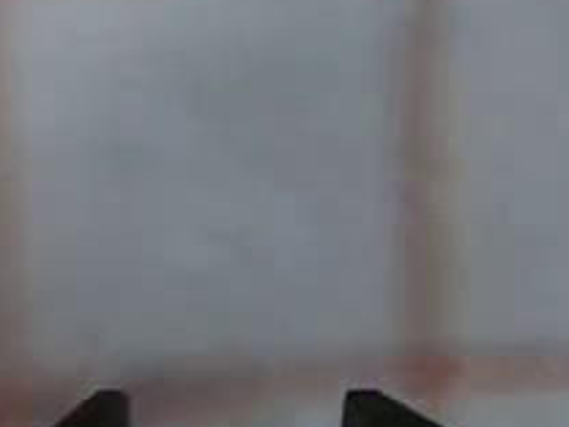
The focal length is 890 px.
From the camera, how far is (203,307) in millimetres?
120

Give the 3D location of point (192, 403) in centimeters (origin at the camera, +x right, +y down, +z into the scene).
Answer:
(-1.3, 2.6, 12.0)

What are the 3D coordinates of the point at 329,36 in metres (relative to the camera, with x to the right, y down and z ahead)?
(0.005, -0.023, 0.122)

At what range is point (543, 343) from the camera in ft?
0.40

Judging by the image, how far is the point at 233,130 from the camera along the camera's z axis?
12.1 cm

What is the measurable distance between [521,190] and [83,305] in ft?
0.20

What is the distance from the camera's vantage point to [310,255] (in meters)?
0.12

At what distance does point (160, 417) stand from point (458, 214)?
0.159 feet

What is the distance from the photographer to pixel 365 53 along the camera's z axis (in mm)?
122

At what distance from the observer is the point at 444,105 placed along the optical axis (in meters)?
0.12

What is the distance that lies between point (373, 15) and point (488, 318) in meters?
0.04

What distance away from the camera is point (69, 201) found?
0.12m

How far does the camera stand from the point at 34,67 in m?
0.12

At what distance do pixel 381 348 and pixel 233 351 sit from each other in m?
0.02

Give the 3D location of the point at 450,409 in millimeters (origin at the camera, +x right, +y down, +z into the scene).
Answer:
(22, 26, 122)

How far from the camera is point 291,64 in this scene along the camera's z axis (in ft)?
0.40

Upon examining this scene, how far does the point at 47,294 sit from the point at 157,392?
20 millimetres

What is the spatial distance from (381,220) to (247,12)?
1.30 inches
